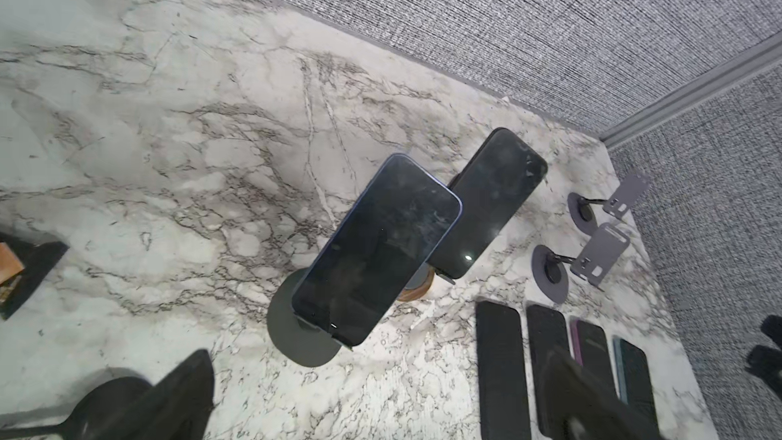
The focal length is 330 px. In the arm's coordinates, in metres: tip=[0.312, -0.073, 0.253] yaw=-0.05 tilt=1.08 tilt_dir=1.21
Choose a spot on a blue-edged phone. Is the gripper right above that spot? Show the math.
Blue-edged phone: pixel (404, 212)
Going straight down, the gripper lands at: (230, 377)
Gap right in the image: about 0.079 m
Gap up in the image: about 0.098 m
Image right, in the arm's axes = (cos(yaw), sin(yaw)) = (cos(-0.05), sin(-0.05)) = (0.999, -0.050)
Image up, in the arm's axes = (-sin(yaw), cos(yaw)) = (0.050, 0.999)
Move = gap right * image right + gap up * image up = 0.079 * (0.999, -0.050) + 0.098 * (0.050, 0.999) = (0.084, 0.094) m
Target = tip + move = (0.312, -0.073) + (0.084, 0.094) = (0.396, 0.021) m
Length of the move = sqrt(0.084^2 + 0.094^2) = 0.126 m
Lined up (within 0.02 m)? 0.126 >= 0.02, so no
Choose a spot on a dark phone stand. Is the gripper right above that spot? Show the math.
Dark phone stand: pixel (298, 338)
Going straight down, the gripper lands at: (230, 377)
Gap right in the image: about 0.053 m
Gap up in the image: about 0.029 m
Image right, in the arm's axes = (cos(yaw), sin(yaw)) = (cos(-0.05), sin(-0.05)) = (0.999, -0.050)
Image up, in the arm's axes = (-sin(yaw), cos(yaw)) = (0.050, 0.999)
Move = gap right * image right + gap up * image up = 0.053 * (0.999, -0.050) + 0.029 * (0.050, 0.999) = (0.054, 0.026) m
Target = tip + move = (0.312, -0.073) + (0.054, 0.026) = (0.366, -0.047) m
Length of the move = sqrt(0.054^2 + 0.026^2) = 0.060 m
Lined up (within 0.02 m)? 0.060 >= 0.02, so no
